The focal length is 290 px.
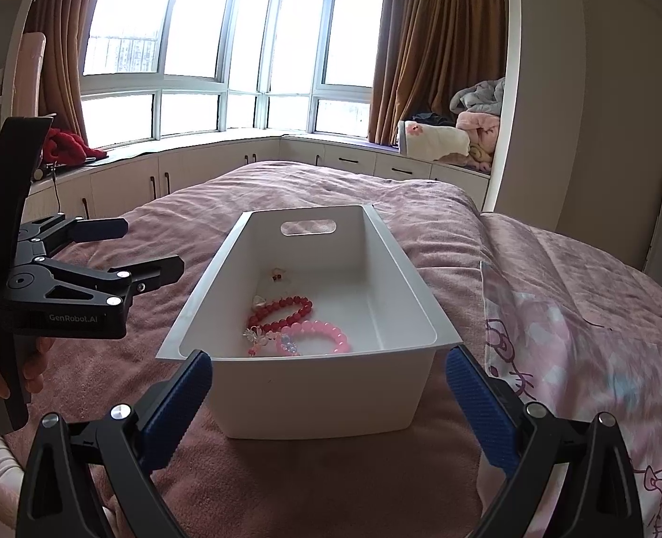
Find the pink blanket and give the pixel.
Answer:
[311, 480]

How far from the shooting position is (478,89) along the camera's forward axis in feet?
5.16

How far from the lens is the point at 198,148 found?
4.150 feet

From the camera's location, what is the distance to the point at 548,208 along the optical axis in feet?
3.86

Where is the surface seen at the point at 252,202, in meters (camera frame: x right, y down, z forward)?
(-0.189, -0.158, 0.666)

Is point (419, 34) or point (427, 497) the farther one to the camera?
point (419, 34)

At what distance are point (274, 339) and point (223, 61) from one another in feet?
8.08

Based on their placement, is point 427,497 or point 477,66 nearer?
point 427,497

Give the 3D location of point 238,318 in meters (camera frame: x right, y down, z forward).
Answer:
(-0.097, 0.052, 0.293)

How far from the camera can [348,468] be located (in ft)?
0.57

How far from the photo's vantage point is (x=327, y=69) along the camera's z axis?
2.14 metres

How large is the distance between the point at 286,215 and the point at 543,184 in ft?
4.60

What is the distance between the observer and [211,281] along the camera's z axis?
22.9cm

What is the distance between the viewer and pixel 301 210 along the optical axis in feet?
1.33

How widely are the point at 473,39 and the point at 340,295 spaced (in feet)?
7.83

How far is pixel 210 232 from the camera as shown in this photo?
1.683 ft

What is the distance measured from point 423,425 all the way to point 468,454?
0.152ft

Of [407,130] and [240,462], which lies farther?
[407,130]
